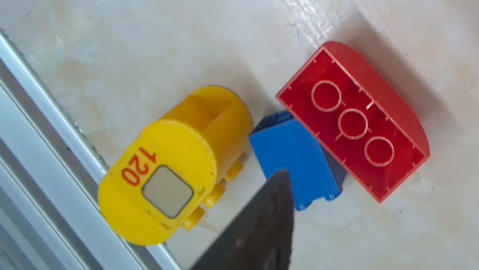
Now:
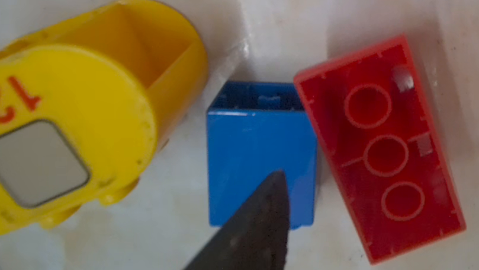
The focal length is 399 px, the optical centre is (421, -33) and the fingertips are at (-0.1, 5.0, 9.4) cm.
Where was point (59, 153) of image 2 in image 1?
[175, 182]
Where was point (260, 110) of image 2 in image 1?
[275, 125]
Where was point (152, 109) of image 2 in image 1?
[207, 142]
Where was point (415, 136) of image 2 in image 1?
[369, 104]
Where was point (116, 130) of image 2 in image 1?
[195, 160]
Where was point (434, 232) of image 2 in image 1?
[409, 165]
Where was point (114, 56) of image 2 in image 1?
[181, 119]
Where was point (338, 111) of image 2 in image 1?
[310, 106]
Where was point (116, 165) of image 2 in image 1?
[202, 180]
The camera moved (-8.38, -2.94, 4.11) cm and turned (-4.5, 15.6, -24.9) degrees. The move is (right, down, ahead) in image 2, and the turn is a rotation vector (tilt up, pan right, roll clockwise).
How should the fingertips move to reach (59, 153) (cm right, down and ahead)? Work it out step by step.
In image 1: (175, 182)
Lens distortion: small
With the camera's turn undone = (175, 182) rotated by (4.5, -15.6, 24.9) degrees = (-83, 19)
Parallax in x = -83 - 59 = -142 px
Pixels from centre = -83 - 421 = -504 px
Depth = (focal length * move right - pixels from centre * move ahead) / parallax = (399 * (-8.38) - (-504) * 4.11) / (-142) = (-3343.62 - (-2071.44)) / (-142) = -1272.18 / (-142) = 9.0 cm
Right of the camera ~ -8.3 cm
Down from the camera ~ 3.9 cm
Offset = (right, down, depth) - fingertips = (-8.3, 3.9, 9.0) - (-0.1, 5.0, 9.4) = (-8.2, -1.1, -0.4) cm
Between the fingers? no
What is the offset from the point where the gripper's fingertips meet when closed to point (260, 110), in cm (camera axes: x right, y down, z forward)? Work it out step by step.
In image 1: (275, 125)
Lens distortion: small
With the camera's turn undone = (275, 125) rotated by (4.5, -15.6, 24.9) degrees = (84, 3)
Parallax in x = 84 - 260 = -176 px
Pixels from centre = 84 - 421 = -337 px
Depth = (focal length * move right - pixels from centre * move ahead) / parallax = (399 * (-8.38) - (-337) * 4.11) / (-176) = (-3343.62 - (-1385.07)) / (-176) = -1958.55 / (-176) = 11.1 cm
Right of the camera ~ -4.5 cm
Down from the camera ~ 3.7 cm
Offset = (right, down, depth) - fingertips = (-4.5, 3.7, 11.1) - (-0.1, 5.0, 9.4) = (-4.4, -1.3, 1.7) cm
Between the fingers? no
